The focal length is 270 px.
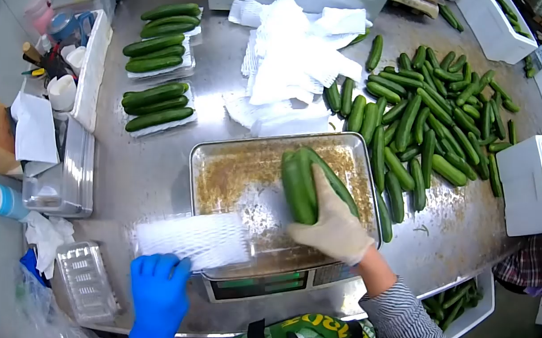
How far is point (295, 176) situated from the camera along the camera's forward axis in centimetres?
36.8

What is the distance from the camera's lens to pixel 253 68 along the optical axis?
630mm

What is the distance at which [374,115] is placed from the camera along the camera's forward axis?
61.4 cm

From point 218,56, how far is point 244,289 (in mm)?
560

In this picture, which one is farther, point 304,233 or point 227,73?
point 227,73

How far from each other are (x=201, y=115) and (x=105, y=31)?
0.386m

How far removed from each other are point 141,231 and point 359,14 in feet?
2.412

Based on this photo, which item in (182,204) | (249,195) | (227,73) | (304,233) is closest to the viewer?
(304,233)

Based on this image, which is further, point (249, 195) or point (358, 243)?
point (249, 195)

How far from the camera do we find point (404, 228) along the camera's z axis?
24.00 inches

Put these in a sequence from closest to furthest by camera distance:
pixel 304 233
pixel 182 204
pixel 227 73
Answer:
pixel 304 233, pixel 182 204, pixel 227 73

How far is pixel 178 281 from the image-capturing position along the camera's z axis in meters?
0.322

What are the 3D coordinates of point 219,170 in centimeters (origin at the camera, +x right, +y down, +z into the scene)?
(-9.0, 0.3, 47.7)

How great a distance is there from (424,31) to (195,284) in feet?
3.608

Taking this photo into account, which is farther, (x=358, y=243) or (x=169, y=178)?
(x=169, y=178)

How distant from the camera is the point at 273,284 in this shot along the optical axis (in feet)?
1.603

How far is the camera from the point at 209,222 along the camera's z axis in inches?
15.59

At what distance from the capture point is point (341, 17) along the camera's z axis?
63.7 cm

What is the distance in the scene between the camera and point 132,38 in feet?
2.279

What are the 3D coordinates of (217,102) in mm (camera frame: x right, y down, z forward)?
(-126, -154, 621)

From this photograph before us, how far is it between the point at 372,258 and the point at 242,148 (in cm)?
28.8

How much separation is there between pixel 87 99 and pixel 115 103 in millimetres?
87

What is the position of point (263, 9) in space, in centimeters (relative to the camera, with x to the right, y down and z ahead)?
(-2.2, -40.2, 60.4)
